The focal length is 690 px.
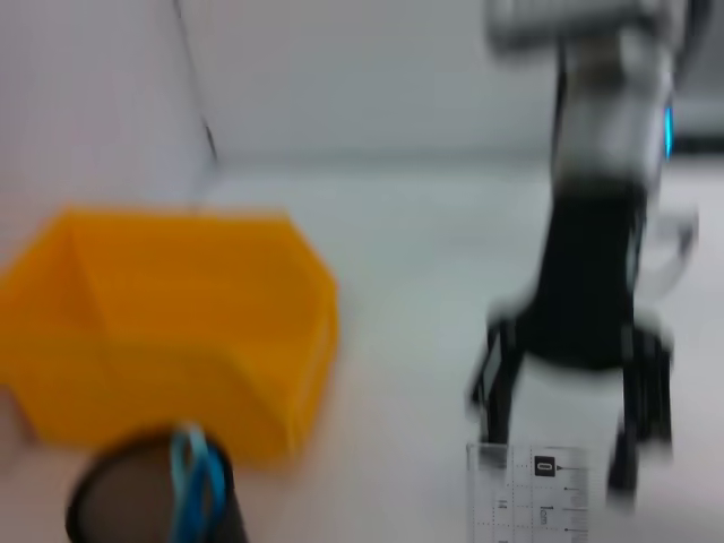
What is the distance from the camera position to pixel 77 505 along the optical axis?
340 millimetres

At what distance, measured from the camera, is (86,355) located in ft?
1.417

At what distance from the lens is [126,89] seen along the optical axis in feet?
2.143

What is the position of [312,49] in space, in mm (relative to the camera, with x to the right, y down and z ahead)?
(-45, -244, 748)

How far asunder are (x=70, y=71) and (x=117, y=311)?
0.199m

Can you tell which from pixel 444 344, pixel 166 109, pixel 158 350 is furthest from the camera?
pixel 166 109

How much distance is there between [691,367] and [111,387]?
1.297ft

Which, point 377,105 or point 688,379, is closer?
point 688,379

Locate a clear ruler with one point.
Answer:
[529, 499]

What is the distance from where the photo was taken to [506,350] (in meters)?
0.370

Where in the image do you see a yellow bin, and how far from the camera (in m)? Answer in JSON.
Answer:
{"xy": [170, 327], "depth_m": 0.558}

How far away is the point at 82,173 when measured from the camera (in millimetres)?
584

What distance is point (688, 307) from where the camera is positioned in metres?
0.527

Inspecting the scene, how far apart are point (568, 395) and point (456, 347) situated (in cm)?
8.7

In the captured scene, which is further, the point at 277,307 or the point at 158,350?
the point at 277,307

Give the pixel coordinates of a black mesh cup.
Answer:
(153,503)

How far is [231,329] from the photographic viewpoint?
56.1cm

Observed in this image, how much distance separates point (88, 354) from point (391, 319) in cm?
23.0

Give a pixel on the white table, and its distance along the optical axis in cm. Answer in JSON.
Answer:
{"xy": [396, 282], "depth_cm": 58.5}

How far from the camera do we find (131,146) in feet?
2.180

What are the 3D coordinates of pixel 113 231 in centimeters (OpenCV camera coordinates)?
(-18.6, -3.3, 53.6)
